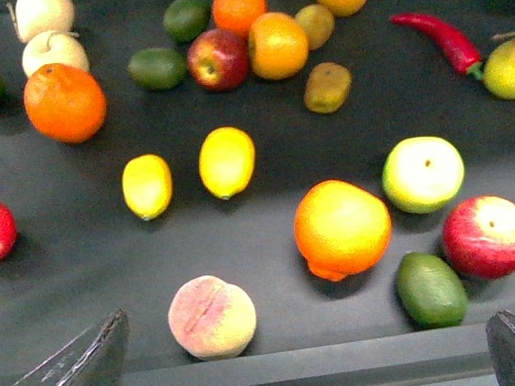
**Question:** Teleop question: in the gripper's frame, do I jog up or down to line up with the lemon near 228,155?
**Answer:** down

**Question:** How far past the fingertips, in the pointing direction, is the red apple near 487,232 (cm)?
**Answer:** 28.7

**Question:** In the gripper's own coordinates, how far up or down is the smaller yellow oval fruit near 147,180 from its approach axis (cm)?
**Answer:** 13.7 down

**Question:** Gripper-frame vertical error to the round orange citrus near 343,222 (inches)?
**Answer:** 5.3 down

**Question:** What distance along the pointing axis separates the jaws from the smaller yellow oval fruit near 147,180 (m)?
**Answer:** 0.387

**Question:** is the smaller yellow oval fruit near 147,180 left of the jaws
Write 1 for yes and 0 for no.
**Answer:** 1

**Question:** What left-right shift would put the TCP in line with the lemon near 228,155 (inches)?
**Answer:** 2.2 to the left

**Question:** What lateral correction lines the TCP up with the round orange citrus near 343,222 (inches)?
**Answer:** 2.4 to the right

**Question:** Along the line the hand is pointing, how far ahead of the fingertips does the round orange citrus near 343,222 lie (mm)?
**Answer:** 287

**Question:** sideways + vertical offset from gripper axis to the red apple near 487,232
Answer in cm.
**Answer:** 20.2 to the right, 14.6 down

